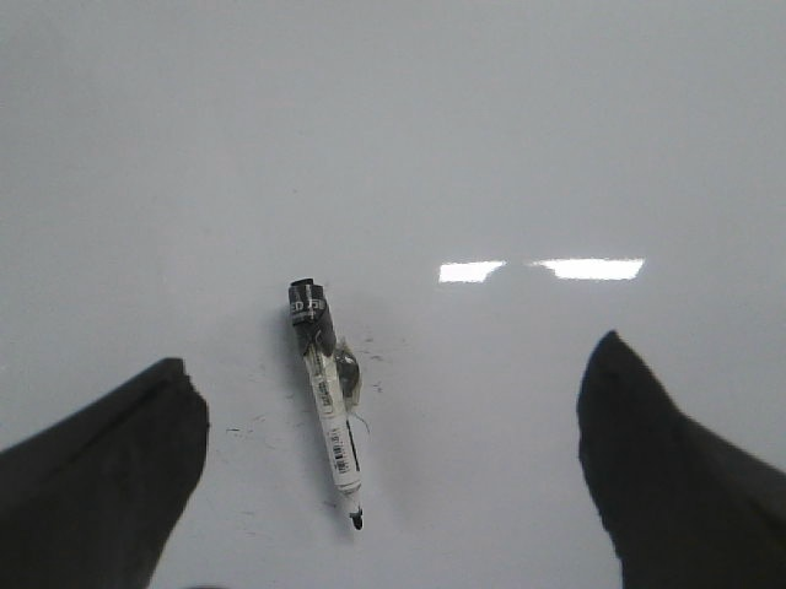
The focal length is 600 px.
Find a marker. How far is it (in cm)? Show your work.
Location: (332, 365)
Edge pixels: (307, 279), (360, 479)
Span in the image = sqrt((360 - 307)^2 + (479 - 279)^2) = 207 px
Physical span ≈ 11.2 cm
Distance from the camera = focal length * physical span / span in the image = 600 * 11.2 / 207 = 32.5 cm
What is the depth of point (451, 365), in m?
0.351
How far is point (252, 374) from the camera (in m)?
0.351
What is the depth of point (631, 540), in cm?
9.1
